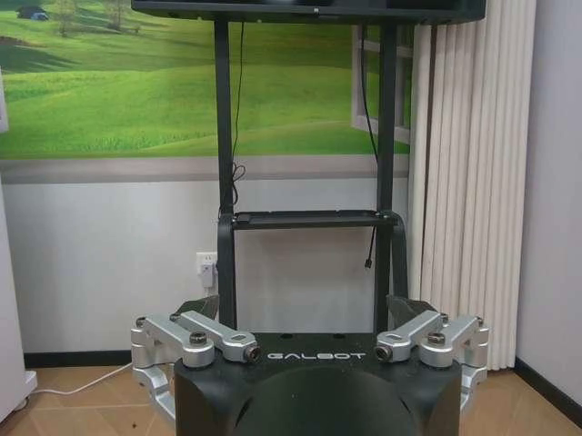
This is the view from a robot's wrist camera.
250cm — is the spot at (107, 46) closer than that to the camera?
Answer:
yes
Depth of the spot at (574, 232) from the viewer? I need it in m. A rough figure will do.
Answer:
Approximately 1.02m.
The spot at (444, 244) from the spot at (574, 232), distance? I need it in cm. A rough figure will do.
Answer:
approx 35cm
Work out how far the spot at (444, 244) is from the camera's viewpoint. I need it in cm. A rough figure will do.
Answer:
Estimated at 118cm.
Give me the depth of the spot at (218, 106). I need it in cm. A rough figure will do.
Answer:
Approximately 108cm.
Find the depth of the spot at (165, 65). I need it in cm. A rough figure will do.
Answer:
119cm from the camera.
